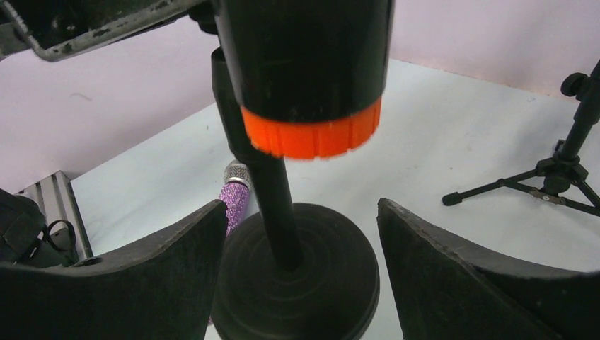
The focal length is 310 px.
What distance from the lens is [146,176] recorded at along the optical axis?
55.9 centimetres

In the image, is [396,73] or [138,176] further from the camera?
[396,73]

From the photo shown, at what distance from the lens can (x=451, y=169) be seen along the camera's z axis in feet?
1.413

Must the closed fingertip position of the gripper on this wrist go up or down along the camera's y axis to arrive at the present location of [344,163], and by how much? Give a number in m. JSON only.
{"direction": "up", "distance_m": 0.030}

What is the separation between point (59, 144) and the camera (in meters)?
0.609

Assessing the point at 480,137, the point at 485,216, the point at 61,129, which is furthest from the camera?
the point at 61,129

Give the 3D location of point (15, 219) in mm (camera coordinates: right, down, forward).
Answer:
(-322, 54, 338)

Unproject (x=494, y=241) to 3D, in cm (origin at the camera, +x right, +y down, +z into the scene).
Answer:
(21.8, 7.9, 34.1)

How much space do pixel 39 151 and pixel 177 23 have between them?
0.379 m

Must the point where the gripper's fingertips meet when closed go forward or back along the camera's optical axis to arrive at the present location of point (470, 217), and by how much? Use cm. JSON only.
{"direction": "forward", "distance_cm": 22.0}

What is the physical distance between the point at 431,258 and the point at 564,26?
0.582m

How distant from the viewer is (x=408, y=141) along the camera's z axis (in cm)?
49.1

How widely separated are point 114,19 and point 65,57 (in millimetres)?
25

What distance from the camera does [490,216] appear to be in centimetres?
36.5

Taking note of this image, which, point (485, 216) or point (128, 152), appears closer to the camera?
point (485, 216)

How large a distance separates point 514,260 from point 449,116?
498 millimetres

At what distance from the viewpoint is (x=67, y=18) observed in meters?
0.106

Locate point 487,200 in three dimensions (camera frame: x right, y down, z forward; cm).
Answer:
(23.4, 3.7, 38.1)

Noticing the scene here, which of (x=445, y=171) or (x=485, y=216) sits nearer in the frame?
(x=485, y=216)

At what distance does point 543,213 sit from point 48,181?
835 mm

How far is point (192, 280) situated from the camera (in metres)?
0.103

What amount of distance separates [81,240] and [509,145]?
0.661 metres

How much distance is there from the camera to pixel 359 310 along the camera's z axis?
15.6 centimetres

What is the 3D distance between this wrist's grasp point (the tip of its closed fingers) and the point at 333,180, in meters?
0.313

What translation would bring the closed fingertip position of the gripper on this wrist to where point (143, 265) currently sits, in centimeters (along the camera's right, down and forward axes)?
(-3.8, 0.6, -7.6)

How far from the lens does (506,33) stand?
528 mm

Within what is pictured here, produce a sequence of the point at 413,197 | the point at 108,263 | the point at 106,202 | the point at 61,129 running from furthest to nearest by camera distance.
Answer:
the point at 61,129
the point at 106,202
the point at 413,197
the point at 108,263
